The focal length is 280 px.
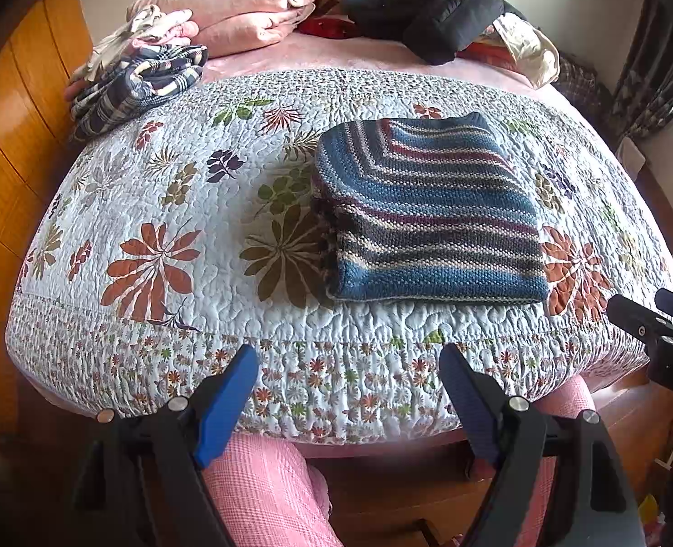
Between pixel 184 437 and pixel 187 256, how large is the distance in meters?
0.310

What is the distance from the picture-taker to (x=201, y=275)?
1.024ft

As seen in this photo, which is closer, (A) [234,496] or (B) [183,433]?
(B) [183,433]

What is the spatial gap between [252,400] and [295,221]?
21.5cm

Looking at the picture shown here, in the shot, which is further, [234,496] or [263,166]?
[263,166]

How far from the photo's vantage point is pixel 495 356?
254mm

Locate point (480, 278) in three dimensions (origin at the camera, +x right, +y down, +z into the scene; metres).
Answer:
(0.150, 0.005, 0.264)

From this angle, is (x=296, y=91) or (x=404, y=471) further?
(x=404, y=471)

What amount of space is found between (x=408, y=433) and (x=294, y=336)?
15.5 centimetres

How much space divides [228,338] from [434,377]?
8.56 inches

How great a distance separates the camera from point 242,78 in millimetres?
556

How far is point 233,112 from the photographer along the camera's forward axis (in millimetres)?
475

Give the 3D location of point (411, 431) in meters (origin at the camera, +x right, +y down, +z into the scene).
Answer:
(0.075, 0.160, 0.243)

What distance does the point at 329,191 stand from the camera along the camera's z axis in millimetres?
274

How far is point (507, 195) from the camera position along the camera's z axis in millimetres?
276

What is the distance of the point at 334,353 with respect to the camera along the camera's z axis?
269 mm

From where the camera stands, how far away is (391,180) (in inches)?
11.85

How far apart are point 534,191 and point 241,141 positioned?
506 millimetres

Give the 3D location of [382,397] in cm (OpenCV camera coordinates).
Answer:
(4.3, 11.9, 24.7)

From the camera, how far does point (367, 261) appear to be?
27.1cm

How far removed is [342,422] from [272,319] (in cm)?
12.7

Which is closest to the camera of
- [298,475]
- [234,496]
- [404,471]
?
[234,496]

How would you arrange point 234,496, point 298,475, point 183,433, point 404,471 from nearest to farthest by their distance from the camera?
point 183,433 < point 234,496 < point 298,475 < point 404,471
